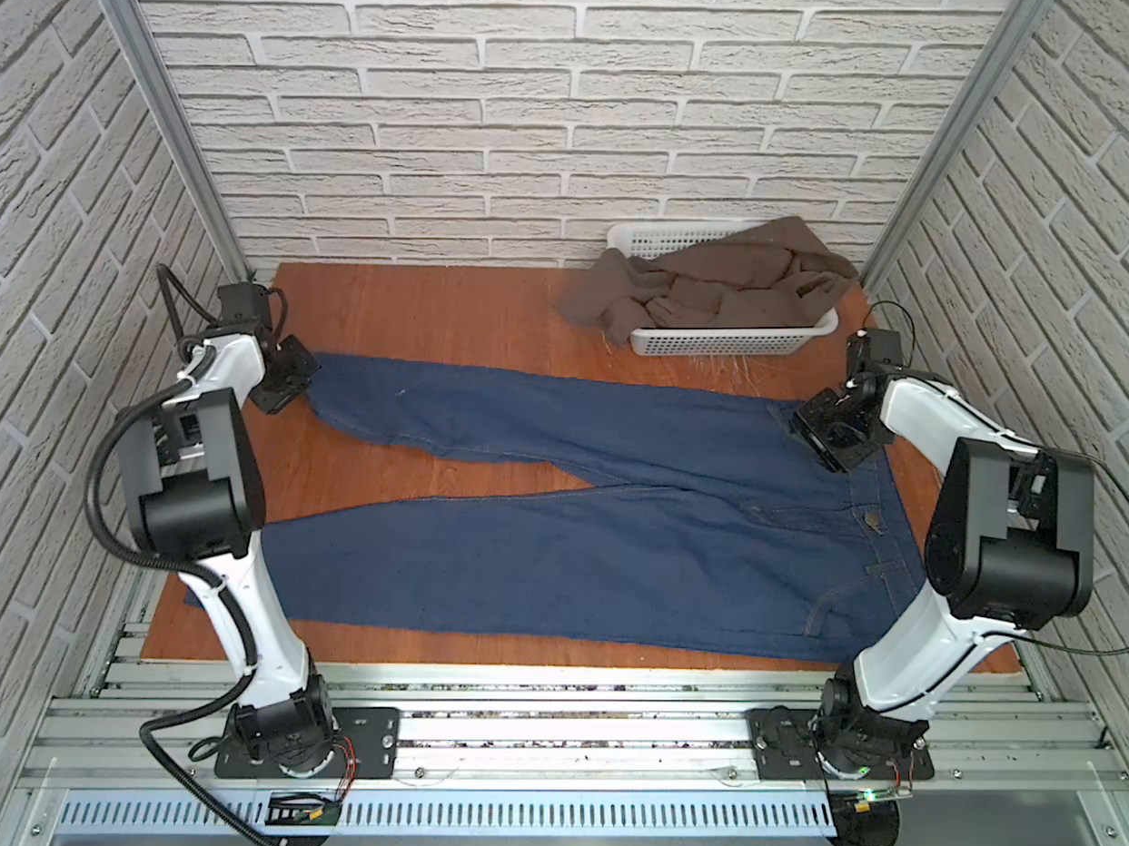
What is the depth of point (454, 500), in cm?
95.1
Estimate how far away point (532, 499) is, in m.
0.95
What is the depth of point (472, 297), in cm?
123.3
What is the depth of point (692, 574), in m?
0.88
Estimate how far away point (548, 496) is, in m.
0.95
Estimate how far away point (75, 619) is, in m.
0.82
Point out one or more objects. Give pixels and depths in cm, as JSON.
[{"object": "white plastic laundry basket", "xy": [639, 242], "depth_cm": 120.9}, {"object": "brown trousers", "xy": [682, 286], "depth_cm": 117.8}]
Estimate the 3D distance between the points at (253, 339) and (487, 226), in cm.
56.3
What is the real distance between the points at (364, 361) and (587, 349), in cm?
38.8
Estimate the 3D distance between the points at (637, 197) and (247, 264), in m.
0.74
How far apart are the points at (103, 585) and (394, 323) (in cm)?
56.6
